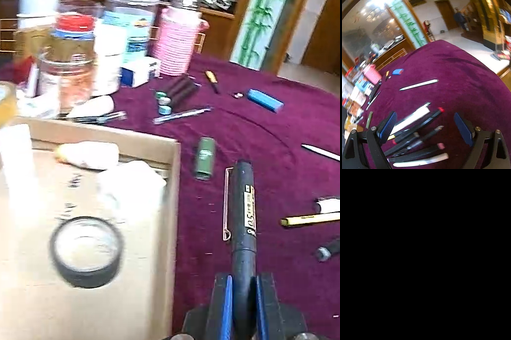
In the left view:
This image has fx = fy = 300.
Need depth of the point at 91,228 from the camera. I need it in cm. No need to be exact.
About 24 centimetres
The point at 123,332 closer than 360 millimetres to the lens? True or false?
True
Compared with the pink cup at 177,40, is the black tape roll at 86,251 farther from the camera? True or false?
False
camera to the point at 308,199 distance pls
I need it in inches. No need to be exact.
About 14 inches
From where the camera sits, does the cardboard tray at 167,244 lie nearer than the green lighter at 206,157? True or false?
True
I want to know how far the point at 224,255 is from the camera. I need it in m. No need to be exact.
About 0.26 metres
